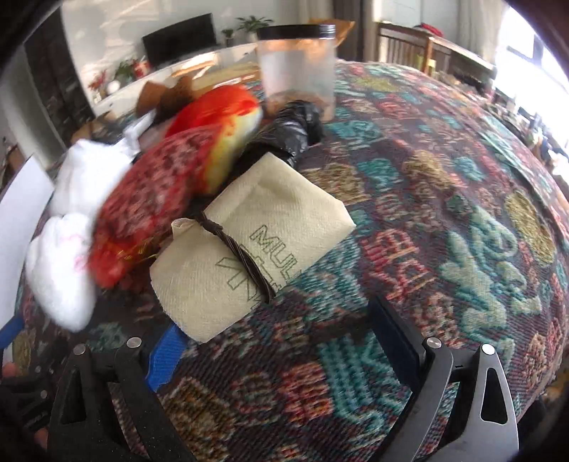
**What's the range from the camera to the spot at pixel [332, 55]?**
Roughly 17.8 centimetres.

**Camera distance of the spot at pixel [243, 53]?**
Approximately 191.2 centimetres.

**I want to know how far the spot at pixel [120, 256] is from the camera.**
Roughly 10.9 centimetres.

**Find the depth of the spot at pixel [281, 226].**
Its depth is about 10.2 centimetres.

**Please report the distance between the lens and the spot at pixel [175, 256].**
Its depth is about 10.1 centimetres.

